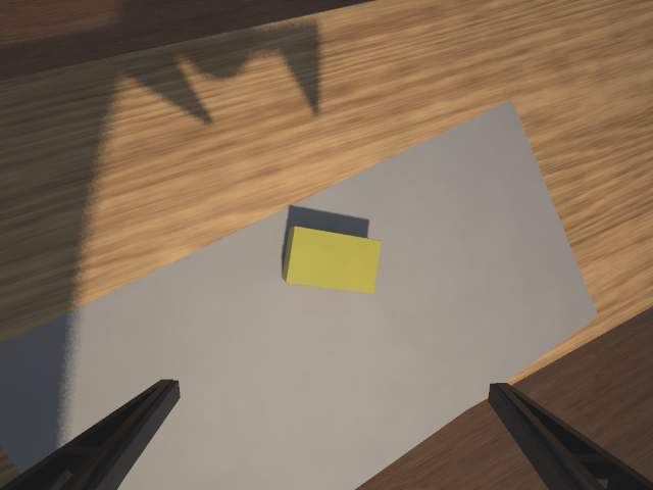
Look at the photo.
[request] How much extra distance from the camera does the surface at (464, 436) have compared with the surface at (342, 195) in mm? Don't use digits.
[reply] one thousand one hundred twenty-three millimetres
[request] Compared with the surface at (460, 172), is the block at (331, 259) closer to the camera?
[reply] yes
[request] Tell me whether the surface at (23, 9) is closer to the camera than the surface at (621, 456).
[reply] yes
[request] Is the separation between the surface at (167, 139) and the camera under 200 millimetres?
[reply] no
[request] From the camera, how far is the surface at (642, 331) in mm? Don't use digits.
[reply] one thousand seven hundred forty-four millimetres
